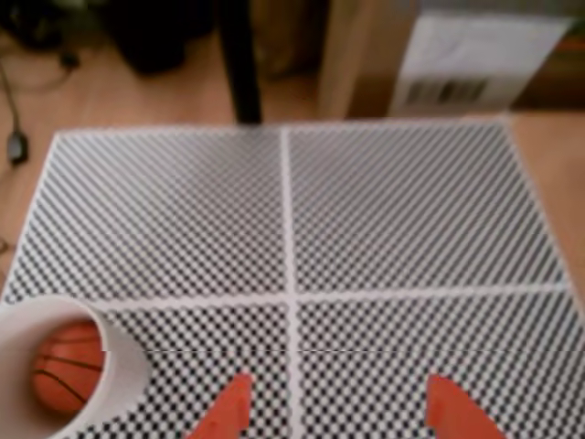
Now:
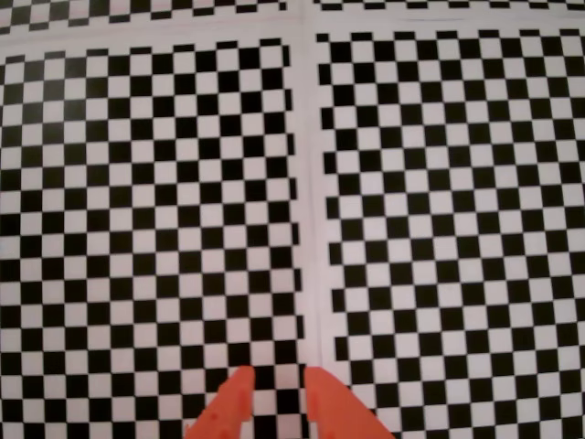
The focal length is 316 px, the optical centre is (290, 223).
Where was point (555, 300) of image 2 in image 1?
[373, 386]
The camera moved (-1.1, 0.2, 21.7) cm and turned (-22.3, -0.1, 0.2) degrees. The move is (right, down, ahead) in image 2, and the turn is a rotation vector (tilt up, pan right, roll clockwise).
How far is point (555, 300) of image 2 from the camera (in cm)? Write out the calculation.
Match in image 1: (373, 386)
Lens distortion: small
Corrected for the turn = (373, 386) rotated by (22.3, 0.1, -0.2) degrees = (365, 250)
Shift in x = 365 − 555 = -190 px
Pixels from centre = 365 − 290 = 75 px
Depth = (focal length × move right − pixels from centre × move ahead) / shift = (316 × (-1.1) − 75 × 21.7) / (-190) = (-347.6 − 1627.5) / (-190) = -1975.1 / (-190) = 10.4 cm
